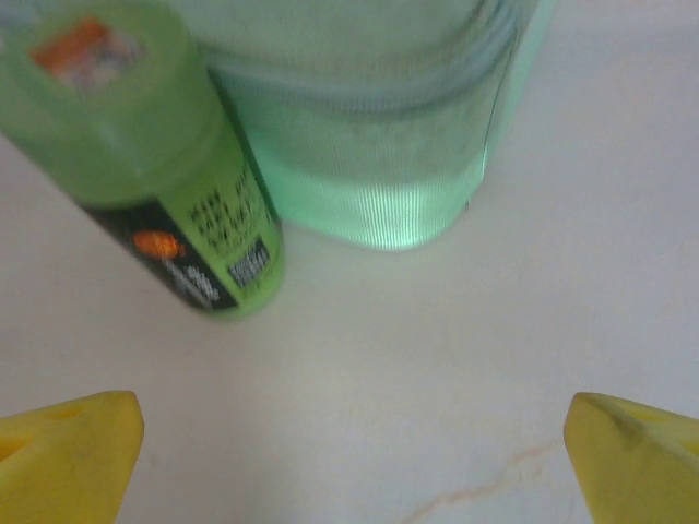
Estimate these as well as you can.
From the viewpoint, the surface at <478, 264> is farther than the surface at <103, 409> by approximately 10 centimeters.
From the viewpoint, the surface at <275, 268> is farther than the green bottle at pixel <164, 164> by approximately 7 centimeters.
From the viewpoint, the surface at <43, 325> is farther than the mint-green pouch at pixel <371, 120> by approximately 6 centimeters.
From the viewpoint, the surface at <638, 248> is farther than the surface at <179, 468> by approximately 2 centimeters.
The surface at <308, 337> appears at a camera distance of 17 centimeters.
